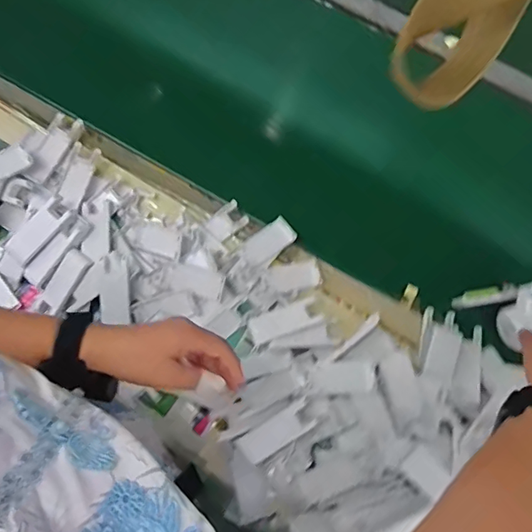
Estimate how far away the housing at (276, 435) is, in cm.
60.0
